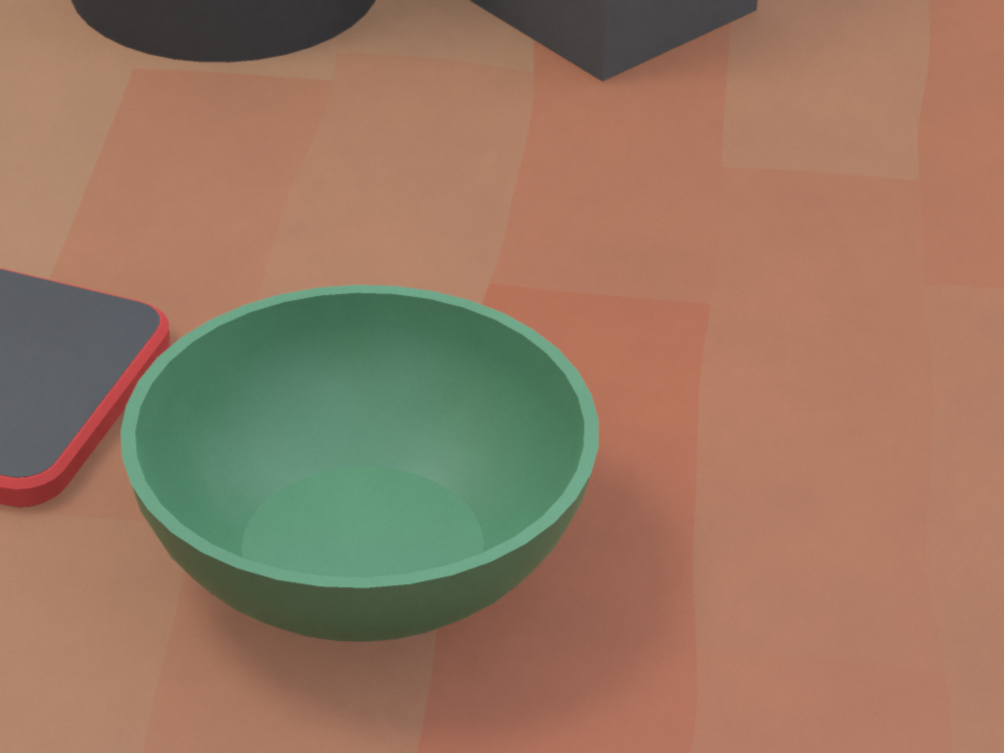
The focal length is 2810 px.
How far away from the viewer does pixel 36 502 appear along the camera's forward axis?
2.007 feet

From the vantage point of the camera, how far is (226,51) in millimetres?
756

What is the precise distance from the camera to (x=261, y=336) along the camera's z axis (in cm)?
61.4

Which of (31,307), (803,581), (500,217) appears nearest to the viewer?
(803,581)

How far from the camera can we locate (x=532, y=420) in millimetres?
606

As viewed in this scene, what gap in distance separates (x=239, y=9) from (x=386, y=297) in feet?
0.530

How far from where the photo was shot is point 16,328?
65.1 centimetres

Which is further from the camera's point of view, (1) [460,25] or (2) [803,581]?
(1) [460,25]

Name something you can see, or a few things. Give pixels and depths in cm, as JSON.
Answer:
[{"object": "bowl", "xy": [360, 458], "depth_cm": 62.1}]

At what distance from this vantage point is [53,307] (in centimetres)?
65.7

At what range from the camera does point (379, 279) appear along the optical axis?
68.2 cm

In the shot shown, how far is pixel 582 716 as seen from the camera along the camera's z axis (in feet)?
1.858

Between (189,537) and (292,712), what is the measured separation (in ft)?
0.142

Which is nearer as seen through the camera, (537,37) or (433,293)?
(433,293)

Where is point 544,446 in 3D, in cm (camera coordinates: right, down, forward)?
(0.9, 1.5, 60.1)

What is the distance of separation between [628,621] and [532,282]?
4.76 inches

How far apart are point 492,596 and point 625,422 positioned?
3.59 inches

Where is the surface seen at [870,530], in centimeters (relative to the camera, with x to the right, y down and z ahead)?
(8.0, 3.4, 61.2)
